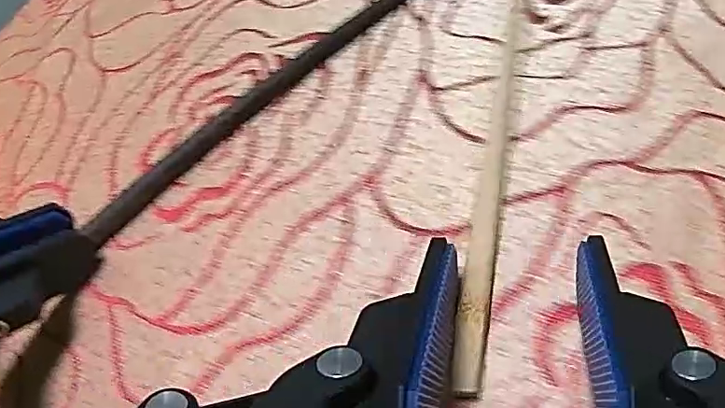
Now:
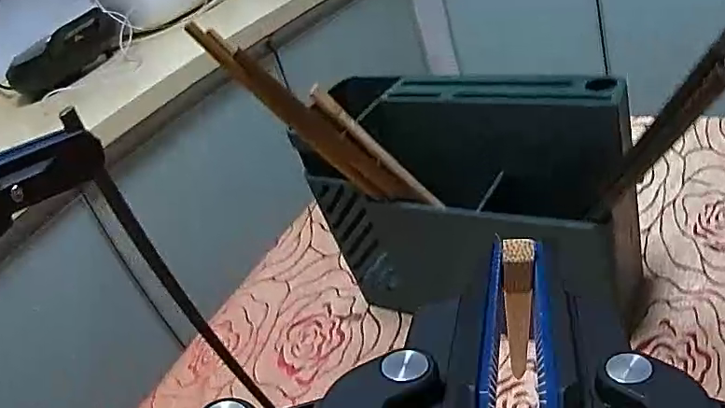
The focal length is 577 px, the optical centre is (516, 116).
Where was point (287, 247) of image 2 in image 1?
out of view
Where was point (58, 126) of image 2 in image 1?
out of view
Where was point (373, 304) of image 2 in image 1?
out of view
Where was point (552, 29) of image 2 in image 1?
out of view
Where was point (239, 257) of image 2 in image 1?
out of view
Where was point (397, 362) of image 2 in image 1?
on the gripper
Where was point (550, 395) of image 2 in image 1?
on the gripper
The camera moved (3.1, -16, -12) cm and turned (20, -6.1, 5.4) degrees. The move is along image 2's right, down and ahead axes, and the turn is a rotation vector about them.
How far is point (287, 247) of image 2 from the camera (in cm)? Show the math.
Same point in image 1: out of view, so can't triangulate
Depth: about 51.5 cm
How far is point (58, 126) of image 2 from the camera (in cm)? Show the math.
Same point in image 1: out of view, so can't triangulate
Depth: about 66.9 cm
